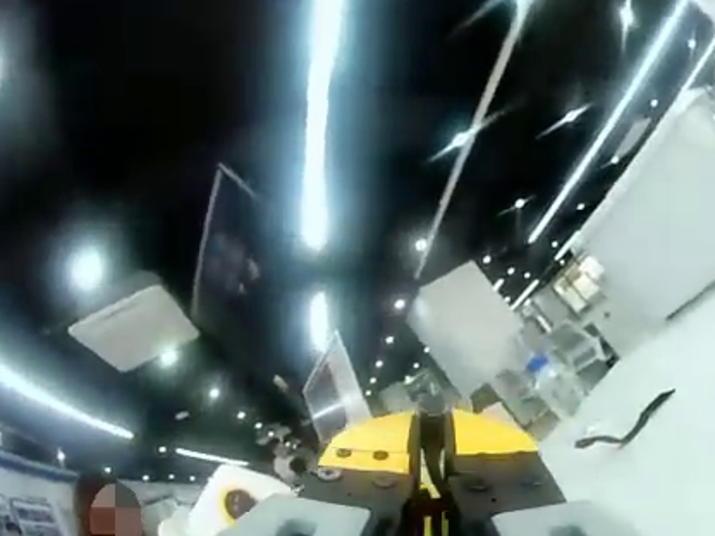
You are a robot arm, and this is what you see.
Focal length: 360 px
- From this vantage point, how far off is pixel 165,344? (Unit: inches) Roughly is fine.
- 112 inches
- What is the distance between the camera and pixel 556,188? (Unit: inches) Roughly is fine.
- 176 inches
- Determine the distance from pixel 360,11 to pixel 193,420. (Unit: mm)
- 5370 millimeters
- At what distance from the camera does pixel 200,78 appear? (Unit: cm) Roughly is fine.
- 190 centimeters
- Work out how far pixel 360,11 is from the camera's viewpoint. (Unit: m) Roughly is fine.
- 1.96 meters
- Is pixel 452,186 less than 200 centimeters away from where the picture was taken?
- no
